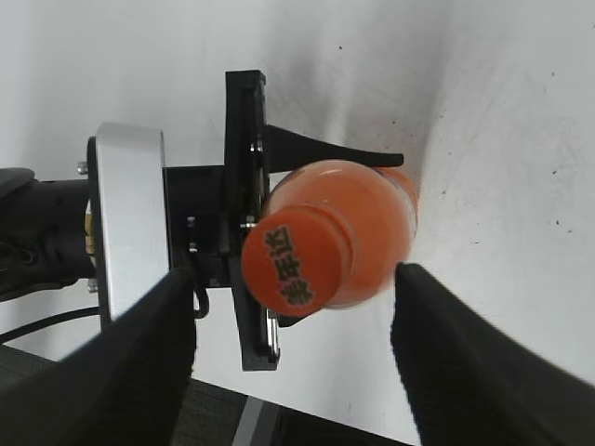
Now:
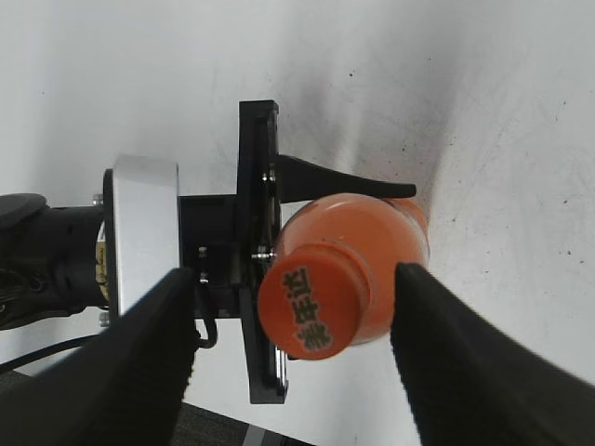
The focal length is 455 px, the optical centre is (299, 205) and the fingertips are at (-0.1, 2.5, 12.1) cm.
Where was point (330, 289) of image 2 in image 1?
[312, 247]
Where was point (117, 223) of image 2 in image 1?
[102, 191]
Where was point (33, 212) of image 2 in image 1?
[21, 185]
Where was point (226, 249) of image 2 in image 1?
[214, 218]
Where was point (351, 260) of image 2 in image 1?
[335, 221]
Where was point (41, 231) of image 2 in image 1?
[30, 204]
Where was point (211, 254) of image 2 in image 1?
[199, 222]
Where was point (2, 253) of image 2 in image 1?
out of view
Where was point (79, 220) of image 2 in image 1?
[68, 193]
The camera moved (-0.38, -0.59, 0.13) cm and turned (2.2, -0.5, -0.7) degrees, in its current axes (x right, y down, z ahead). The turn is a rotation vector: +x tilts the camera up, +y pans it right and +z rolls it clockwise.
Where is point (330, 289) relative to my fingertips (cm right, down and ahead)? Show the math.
In image 1: (312, 247)
Lens distortion: small
Corrected for the turn = (312, 247) rotated by (-2.2, 0.5, 0.7) degrees = (315, 265)
Shift in y = 265 - 289 = -24 px
Pixels from centre = 265 - 205 = 60 px
Depth = (focal length * move down - pixels from centre * move ahead) / shift = (455 * (-0.59) - 60 * 0.13) / (-24) = (-268.45 - 7.8) / (-24) = -276.25 / (-24) = 11.5 cm
Right of the camera = (x - centre x) * depth / focal length = (330 - 299) * 11.5 / 455 = 0.8 cm
Down from the camera = (y - centre y) * depth / focal length = (289 - 205) * 11.5 / 455 = 2.1 cm
From the fingertips = (right, down, depth) - fingertips = (0.8, 2.1, 11.5) - (-0.1, 2.5, 12.1) = (0.9, -0.4, -0.6) cm
If I closed now, would that point be between the fingertips? yes
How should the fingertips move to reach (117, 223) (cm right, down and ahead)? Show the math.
In image 1: (102, 191)
Lens distortion: small
Corrected for the turn = (102, 191) rotated by (-2.2, 0.5, 0.7) degrees = (107, 206)
Shift in y = 206 - 223 = -17 px
Pixels from centre = 206 - 205 = 1 px
Depth = (focal length * move down - pixels from centre * move ahead) / shift = (455 * (-0.59) - 1 * 0.13) / (-17) = (-268.45 - 0.13) / (-17) = -268.58 / (-17) = 15.8 cm
Right of the camera = (x - centre x) * depth / focal length = (117 - 299) * 15.8 / 455 = -6.3 cm
Down from the camera = (y - centre y) * depth / focal length = (223 - 205) * 15.8 / 455 = 0.6 cm
From the fingertips = (right, down, depth) - fingertips = (-6.3, 0.6, 15.8) - (-0.1, 2.5, 12.1) = (-6.2, -1.9, 3.7) cm
If I closed now, would that point be between the fingertips? no
